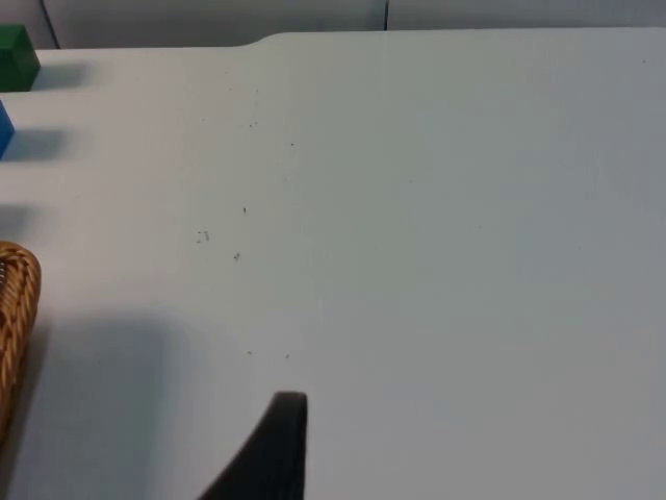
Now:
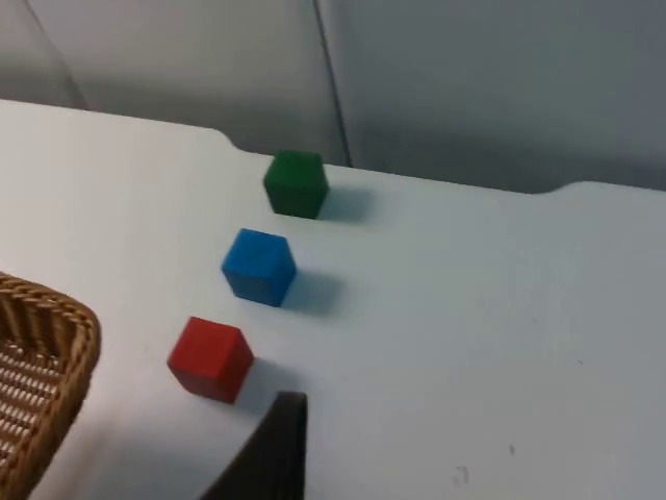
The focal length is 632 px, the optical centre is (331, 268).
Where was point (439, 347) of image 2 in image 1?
[170, 161]
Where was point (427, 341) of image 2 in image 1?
[158, 159]
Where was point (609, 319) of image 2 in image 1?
[311, 118]
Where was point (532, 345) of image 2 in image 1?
[252, 145]
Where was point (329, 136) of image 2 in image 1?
[35, 36]
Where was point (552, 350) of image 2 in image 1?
[269, 145]
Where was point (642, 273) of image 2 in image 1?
[332, 86]
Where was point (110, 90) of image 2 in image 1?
out of view
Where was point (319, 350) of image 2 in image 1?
[50, 185]
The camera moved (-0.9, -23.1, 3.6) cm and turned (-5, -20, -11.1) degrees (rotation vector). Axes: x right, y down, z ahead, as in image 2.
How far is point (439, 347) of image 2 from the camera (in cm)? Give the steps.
Match in image 1: (170, 161)
Lens distortion: small
Without the rotation = (170, 161) rotated by (5, 20, 11.1) degrees = (421, 98)
Shift in y = 98 - 347 = -249 px
Pixels from centre = 98 - 268 = -170 px
Depth = (focal length * move down - pixels from centre * move ahead) / shift = (632 * (-23.1) - (-170) * 3.6) / (-249) = (-14599.2 - (-612)) / (-249) = -13987.2 / (-249) = 56.2 cm
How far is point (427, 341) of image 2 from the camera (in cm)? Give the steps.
Match in image 1: (158, 159)
Lens distortion: small
Without the rotation = (158, 159) rotated by (5, 20, 11.1) degrees = (410, 95)
Shift in y = 95 - 341 = -246 px
Pixels from centre = 95 - 268 = -173 px
Depth = (focal length * move down - pixels from centre * move ahead) / shift = (632 * (-23.1) - (-173) * 3.6) / (-246) = (-14599.2 - (-622.8)) / (-246) = -13976.4 / (-246) = 56.8 cm
